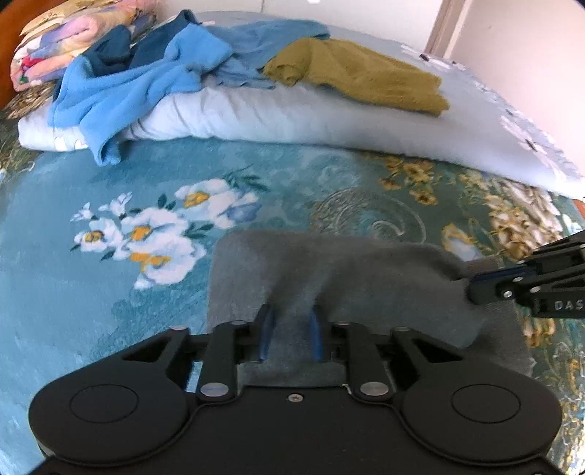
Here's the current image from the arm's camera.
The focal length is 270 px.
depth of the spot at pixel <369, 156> 39.9 centimeters
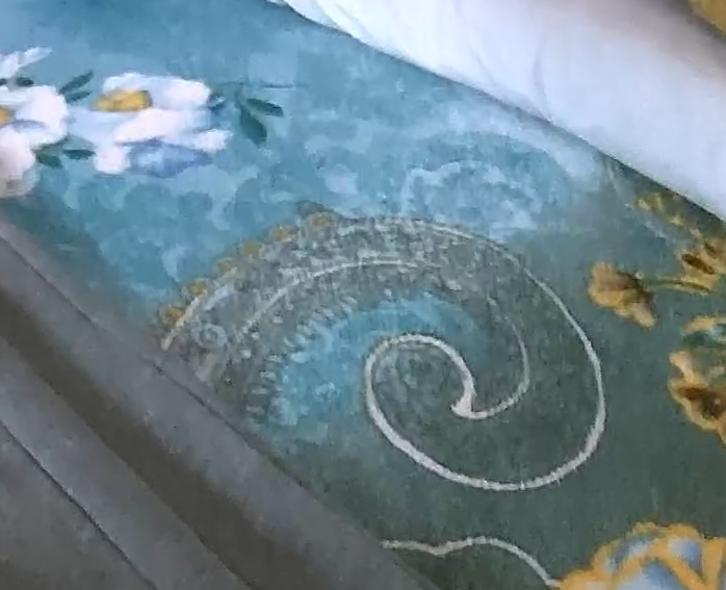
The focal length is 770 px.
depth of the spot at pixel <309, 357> 26.8 centimeters
